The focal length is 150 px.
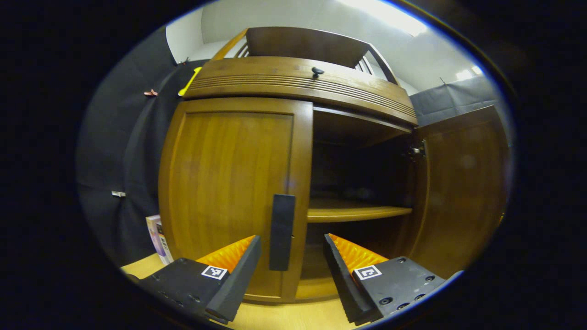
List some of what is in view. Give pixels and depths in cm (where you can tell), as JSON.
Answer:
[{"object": "small box", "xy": [158, 238]}, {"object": "small dark knob", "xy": [317, 71], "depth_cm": 23.3}, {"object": "bare wooden shelf", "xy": [352, 212], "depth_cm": 27.7}, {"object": "pale wooden floor", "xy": [279, 316]}, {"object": "brown wooden double-door shoe cabinet", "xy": [293, 87], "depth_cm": 24.2}]

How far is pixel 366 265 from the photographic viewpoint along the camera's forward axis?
0.073 metres

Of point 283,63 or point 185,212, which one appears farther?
point 283,63

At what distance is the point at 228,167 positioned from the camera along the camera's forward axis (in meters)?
0.215

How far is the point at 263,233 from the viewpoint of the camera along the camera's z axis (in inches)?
8.16

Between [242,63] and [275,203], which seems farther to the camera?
[242,63]

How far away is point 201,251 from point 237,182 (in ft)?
0.567

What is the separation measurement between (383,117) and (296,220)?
0.307 meters

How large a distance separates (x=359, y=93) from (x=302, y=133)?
180 mm

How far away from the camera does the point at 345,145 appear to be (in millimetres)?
590

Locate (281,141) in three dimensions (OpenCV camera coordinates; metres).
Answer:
(-0.015, -0.047, 0.226)

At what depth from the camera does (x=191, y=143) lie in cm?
21.1

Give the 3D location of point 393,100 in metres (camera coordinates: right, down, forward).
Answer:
(0.258, -0.193, 0.264)

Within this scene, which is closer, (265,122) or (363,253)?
(363,253)

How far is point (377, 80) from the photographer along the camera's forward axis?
0.271 metres

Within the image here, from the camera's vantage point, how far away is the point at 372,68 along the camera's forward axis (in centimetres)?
43.1

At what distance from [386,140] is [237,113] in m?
0.431

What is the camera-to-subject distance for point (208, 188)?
0.682 ft
